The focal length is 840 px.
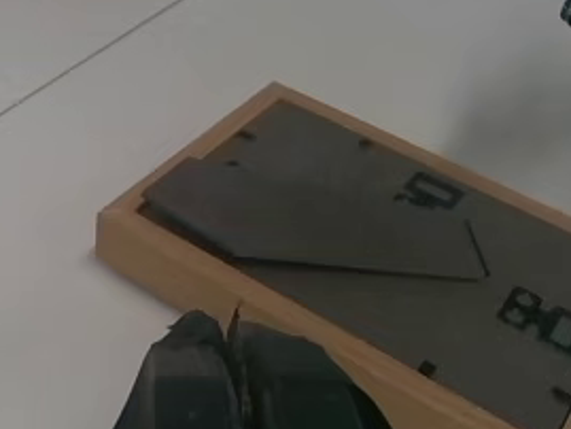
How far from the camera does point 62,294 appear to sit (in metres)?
0.278

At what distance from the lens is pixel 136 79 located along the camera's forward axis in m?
0.388

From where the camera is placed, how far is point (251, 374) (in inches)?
3.08

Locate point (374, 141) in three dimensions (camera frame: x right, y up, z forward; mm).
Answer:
(33, 28, 334)

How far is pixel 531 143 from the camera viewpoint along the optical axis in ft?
1.339

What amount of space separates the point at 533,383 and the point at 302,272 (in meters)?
0.074

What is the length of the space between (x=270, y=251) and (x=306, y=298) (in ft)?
0.066

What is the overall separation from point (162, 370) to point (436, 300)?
0.201m

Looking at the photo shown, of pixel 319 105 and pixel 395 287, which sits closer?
pixel 395 287

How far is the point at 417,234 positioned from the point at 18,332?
0.136 meters

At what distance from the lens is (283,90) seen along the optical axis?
35.0 centimetres

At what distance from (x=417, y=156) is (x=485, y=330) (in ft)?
0.294

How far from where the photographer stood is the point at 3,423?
0.771 ft

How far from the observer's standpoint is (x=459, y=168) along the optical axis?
327mm

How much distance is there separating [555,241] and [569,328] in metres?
0.042

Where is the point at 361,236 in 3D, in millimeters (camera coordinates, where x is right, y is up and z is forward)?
(24, -8, 284)

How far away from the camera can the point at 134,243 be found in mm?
268

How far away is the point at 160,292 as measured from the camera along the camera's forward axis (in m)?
0.276

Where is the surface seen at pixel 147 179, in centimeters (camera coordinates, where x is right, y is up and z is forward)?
(-4.8, 1.2, 28.9)

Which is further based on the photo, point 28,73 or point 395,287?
point 28,73
